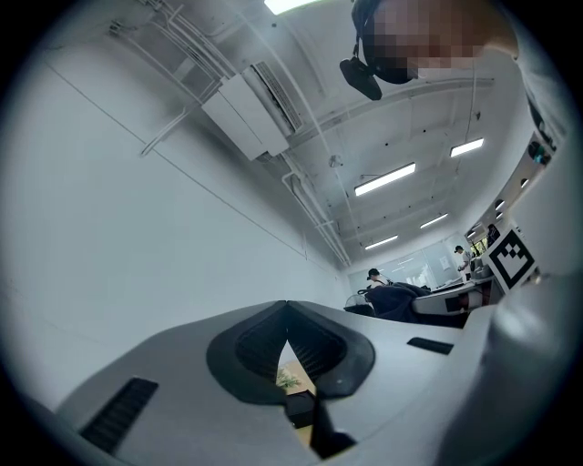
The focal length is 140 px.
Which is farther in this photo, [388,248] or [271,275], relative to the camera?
[388,248]

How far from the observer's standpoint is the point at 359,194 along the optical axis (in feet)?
7.311

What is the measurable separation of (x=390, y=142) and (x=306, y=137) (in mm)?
1879

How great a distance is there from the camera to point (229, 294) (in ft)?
2.977

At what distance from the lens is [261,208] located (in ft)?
5.937

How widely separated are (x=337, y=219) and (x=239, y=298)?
3.988 meters

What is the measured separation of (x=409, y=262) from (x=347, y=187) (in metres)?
4.071

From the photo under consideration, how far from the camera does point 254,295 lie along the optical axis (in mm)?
1129

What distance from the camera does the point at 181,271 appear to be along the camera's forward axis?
0.669 m

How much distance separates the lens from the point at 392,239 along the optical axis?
15.734 ft

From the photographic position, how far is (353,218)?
14.493ft

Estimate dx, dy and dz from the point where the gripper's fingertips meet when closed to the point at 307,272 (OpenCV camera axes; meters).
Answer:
(0.292, 0.665, 2.309)

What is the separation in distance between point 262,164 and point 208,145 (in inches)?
50.43

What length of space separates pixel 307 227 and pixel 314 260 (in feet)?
2.837

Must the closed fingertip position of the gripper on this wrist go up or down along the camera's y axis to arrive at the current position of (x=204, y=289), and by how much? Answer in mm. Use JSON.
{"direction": "down", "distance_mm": 310}

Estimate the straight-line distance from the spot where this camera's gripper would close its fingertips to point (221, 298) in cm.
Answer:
96.7

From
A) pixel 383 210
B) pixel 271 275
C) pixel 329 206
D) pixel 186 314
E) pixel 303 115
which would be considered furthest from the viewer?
pixel 383 210

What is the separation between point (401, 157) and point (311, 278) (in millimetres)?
3445

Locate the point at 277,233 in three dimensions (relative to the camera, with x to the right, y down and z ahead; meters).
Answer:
(-0.193, 0.005, 1.945)

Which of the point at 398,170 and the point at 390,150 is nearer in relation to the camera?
the point at 398,170

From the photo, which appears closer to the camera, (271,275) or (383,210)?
(271,275)

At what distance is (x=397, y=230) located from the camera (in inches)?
187.64

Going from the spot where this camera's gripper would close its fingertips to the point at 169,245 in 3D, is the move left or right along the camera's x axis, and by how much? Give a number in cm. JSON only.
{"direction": "left", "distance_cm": 72.0}

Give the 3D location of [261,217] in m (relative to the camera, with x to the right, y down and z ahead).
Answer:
(-0.370, -0.194, 1.722)

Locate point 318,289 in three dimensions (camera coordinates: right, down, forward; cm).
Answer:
(54.3, 112.6, 256.7)

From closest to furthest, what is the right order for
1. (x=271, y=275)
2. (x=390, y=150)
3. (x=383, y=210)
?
(x=271, y=275) < (x=390, y=150) < (x=383, y=210)

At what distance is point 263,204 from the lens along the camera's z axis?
189.9 cm
